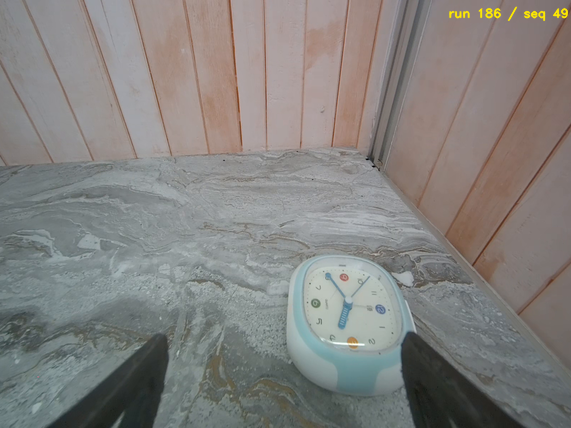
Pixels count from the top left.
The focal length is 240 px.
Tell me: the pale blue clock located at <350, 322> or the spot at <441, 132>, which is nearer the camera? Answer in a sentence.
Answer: It's the pale blue clock located at <350, 322>.
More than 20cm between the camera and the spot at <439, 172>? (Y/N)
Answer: Y
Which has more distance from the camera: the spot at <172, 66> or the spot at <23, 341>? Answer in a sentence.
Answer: The spot at <172, 66> is farther.
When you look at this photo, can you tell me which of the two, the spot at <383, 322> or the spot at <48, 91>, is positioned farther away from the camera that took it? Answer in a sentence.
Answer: The spot at <48, 91> is the more distant one.
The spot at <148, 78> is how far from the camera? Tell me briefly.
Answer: Maybe 39cm.
